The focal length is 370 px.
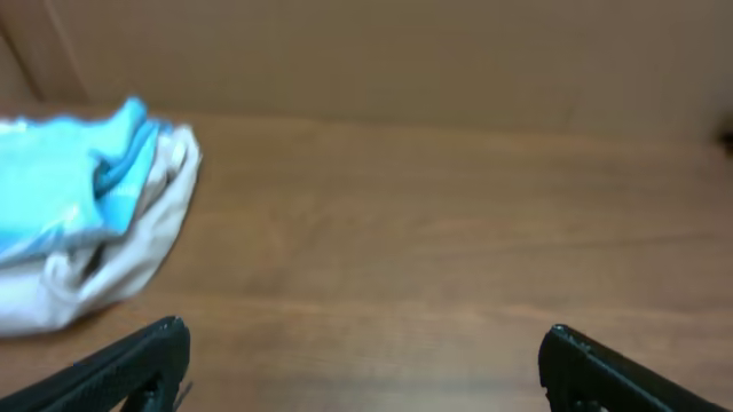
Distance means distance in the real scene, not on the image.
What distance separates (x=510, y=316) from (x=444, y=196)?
18.2cm

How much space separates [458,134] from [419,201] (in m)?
0.21

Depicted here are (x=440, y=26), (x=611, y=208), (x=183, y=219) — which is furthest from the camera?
(x=440, y=26)

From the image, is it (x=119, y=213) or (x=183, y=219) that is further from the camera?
(x=183, y=219)

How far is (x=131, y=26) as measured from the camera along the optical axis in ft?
1.75

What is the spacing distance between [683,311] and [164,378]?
449 mm

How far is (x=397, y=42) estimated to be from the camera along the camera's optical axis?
1.805 ft

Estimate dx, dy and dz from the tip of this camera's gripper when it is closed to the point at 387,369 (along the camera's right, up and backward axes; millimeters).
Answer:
(16, -93, -195)

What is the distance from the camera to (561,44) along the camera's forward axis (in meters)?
0.55

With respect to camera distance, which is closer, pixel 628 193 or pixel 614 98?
pixel 628 193

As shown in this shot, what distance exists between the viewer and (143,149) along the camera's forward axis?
0.39 m

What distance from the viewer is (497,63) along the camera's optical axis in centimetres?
57.1

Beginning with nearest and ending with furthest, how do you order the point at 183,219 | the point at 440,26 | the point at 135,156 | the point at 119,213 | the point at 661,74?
1. the point at 119,213
2. the point at 135,156
3. the point at 183,219
4. the point at 440,26
5. the point at 661,74

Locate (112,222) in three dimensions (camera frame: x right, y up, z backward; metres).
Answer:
(-0.208, -0.013, -0.301)

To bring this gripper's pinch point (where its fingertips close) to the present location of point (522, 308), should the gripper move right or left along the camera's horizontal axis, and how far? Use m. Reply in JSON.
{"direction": "right", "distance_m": 0.146}

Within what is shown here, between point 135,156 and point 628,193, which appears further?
point 628,193

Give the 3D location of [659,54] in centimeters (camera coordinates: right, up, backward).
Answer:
(44.6, 23.4, -56.3)

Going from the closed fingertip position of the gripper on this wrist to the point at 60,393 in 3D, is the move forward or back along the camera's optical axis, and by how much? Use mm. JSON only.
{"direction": "back", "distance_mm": 37}

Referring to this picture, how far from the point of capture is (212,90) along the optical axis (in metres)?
0.59

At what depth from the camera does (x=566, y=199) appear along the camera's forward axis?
490mm

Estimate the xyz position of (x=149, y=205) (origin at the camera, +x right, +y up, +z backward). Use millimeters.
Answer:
(-219, 2, -370)

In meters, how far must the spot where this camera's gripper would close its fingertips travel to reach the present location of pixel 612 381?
0.05

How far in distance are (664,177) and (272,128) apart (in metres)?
0.60

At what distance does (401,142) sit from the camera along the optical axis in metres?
0.58

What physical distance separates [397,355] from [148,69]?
1.854 ft

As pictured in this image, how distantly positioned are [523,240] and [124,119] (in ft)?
1.51

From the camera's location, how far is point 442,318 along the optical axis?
0.33 meters
